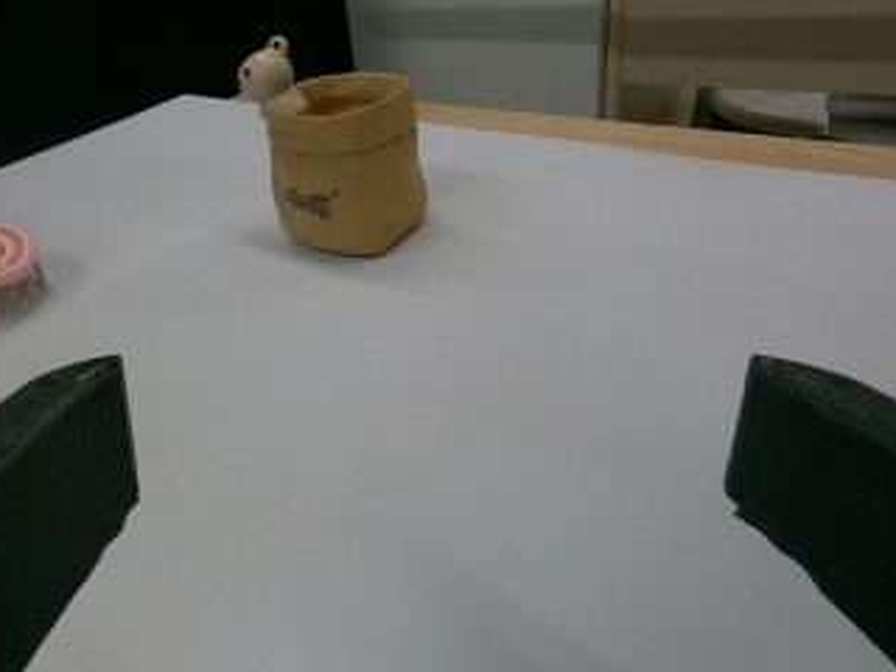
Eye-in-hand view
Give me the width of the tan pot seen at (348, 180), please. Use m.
Somewhere near 0.076 m.

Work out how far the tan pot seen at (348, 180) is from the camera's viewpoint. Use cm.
29.7 cm.

